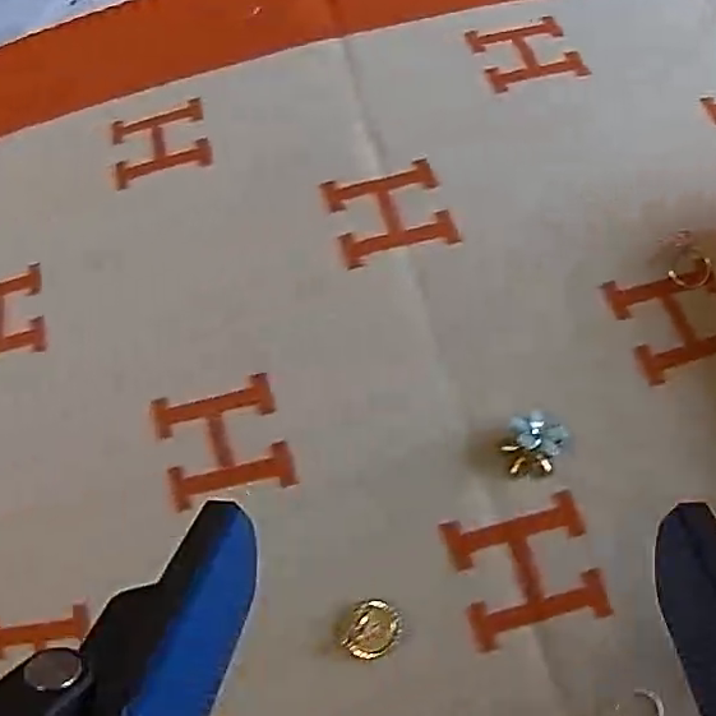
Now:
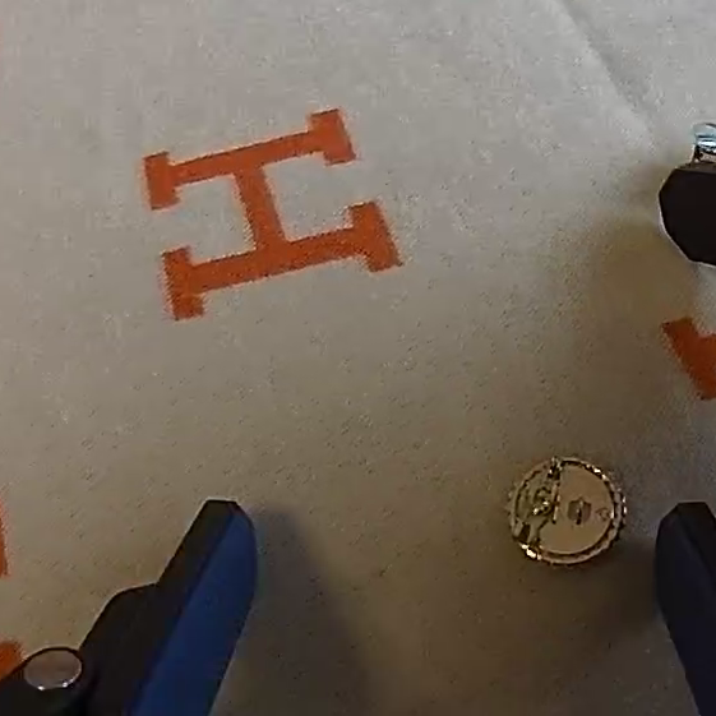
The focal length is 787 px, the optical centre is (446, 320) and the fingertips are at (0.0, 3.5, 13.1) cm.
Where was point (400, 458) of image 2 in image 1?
[291, 599]
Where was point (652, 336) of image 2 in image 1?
[434, 531]
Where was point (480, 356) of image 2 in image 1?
[337, 541]
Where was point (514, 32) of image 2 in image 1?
[380, 308]
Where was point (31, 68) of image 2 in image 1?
[72, 315]
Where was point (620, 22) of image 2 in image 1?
[455, 295]
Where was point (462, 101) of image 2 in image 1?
[342, 368]
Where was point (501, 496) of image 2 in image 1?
[339, 621]
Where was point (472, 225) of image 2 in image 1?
[340, 460]
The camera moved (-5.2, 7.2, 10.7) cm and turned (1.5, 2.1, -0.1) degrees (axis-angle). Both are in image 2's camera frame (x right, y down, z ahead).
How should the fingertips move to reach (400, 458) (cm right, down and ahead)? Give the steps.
Match in image 1: (291, 599)
Lens distortion: too large to triangulate
Estimated depth ≈ 13.1 cm
Right of the camera = (x − centre x) × depth ÷ focal length = (400 − 446) × 13.1 ÷ 787 = -0.8 cm
Down from the camera = (y − centre y) × depth ÷ focal length = (458 − 320) × 13.1 ÷ 787 = 2.3 cm
Offset = (right, down, depth) − fingertips = (-0.8, 2.3, 13.1) − (0.0, 3.5, 13.1) = (-0.8, -1.2, 0.0) cm
Between the fingers? maybe
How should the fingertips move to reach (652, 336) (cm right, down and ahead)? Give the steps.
Match in image 1: (434, 531)
Lens distortion: small
Without the rotation = (434, 531) rotated by (-1.5, -2.1, 0.1) degrees = (405, 553)
Disparity in x = 405 − 652 = -247 px
Pixels from centre = 405 − 446 = -41 px
Depth = (focal length × move right − pixels from centre × move ahead) ÷ disparity = (787 × (-5.2) − (-41) × 10.7) ÷ (-247) = (-4092.4 − (-438.7)) ÷ (-247) = -3653.7 ÷ (-247) = 14.8 cm
Right of the camera = (x − centre x) × depth ÷ focal length = (652 − 446) × 14.8 ÷ 787 = 3.9 cm
Down from the camera = (y − centre y) × depth ÷ focal length = (336 − 320) × 14.8 ÷ 787 = 0.3 cm
Offset = (right, down, depth) − fingertips = (3.9, 0.3, 14.8) − (0.0, 3.5, 13.1) = (3.9, -3.2, 1.7) cm
Between the fingers? no
